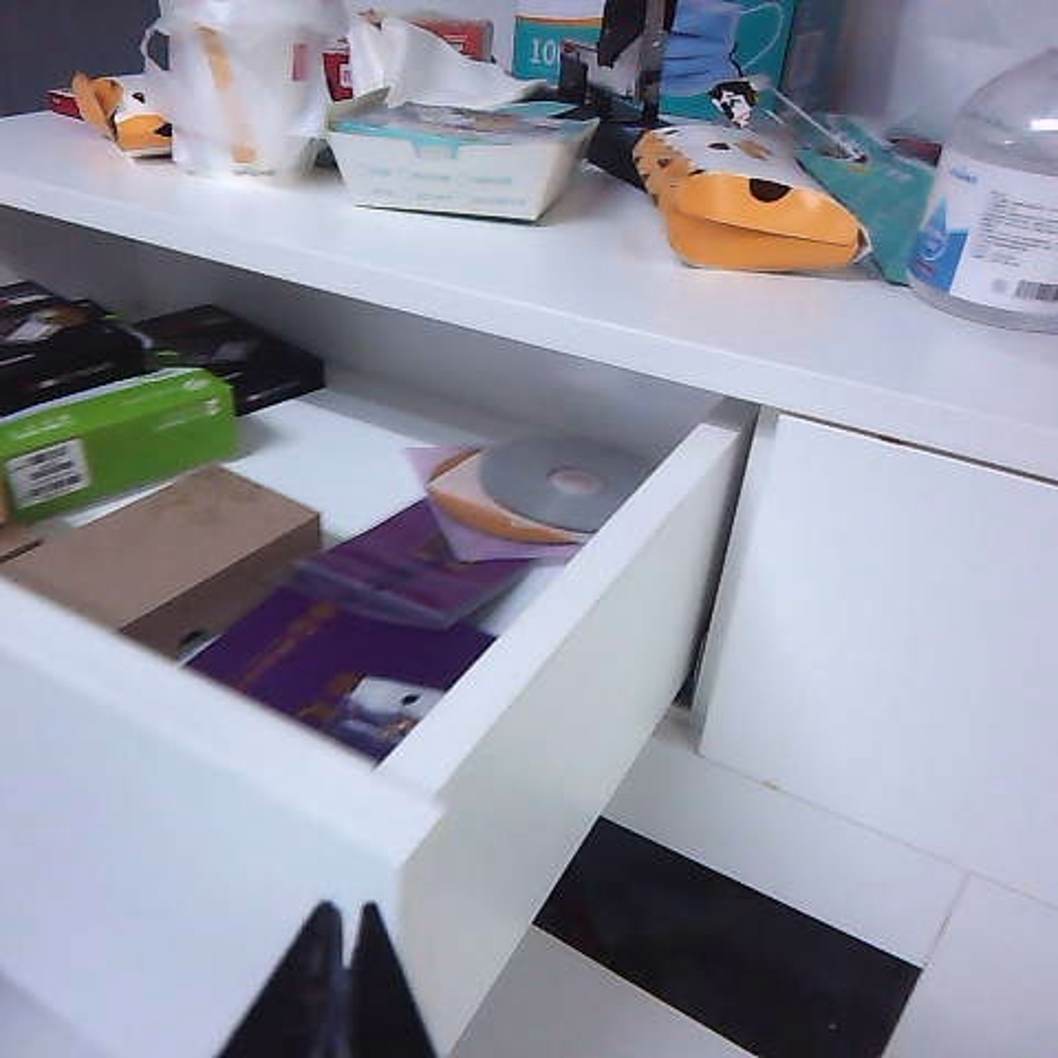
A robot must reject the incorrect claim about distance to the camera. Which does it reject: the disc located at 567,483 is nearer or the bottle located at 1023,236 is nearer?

The disc is nearer

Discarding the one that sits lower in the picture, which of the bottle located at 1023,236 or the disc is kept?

The bottle

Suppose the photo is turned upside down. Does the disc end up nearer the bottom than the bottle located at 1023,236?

No

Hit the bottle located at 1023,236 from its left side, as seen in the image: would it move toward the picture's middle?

No

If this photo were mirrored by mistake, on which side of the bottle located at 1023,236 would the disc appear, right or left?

Right

